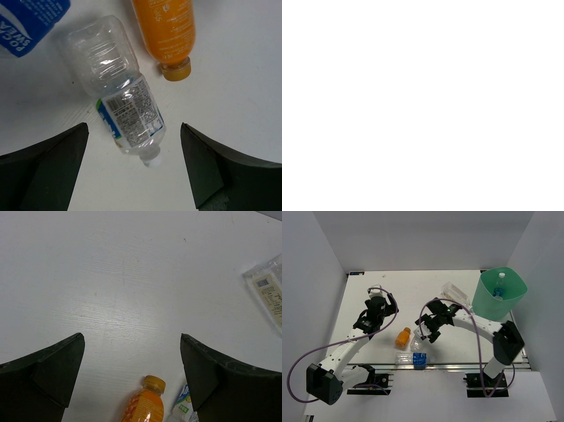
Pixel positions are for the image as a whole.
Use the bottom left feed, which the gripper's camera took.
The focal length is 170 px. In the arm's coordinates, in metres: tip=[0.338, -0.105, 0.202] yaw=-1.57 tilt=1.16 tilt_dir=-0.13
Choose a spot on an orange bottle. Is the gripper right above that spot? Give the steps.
Orange bottle: at (143, 404)
Where the gripper would land: (107, 351)
Offset right in the picture ≈ 0.055 m
Offset up in the picture ≈ -0.086 m
Picture right, in the arm's axes = (cos(yaw), sin(yaw)) = (cos(-1.57), sin(-1.57)) = (0.001, -1.000)
Picture up, in the arm's axes = (-sin(yaw), cos(yaw)) = (1.000, 0.001)
Move = offset right × picture right + offset up × picture up = 0.055 × (0.001, -1.000) + (-0.086) × (1.000, 0.001) = (-0.086, -0.055) m
Goal = tip + move = (0.338, -0.105) + (-0.086, -0.055) = (0.252, -0.160) m
Length of the move = √((-0.086)² + (-0.055)²) = 0.102 m
Lined up (within 0.02 m)? 0.102 ≥ 0.02, so no
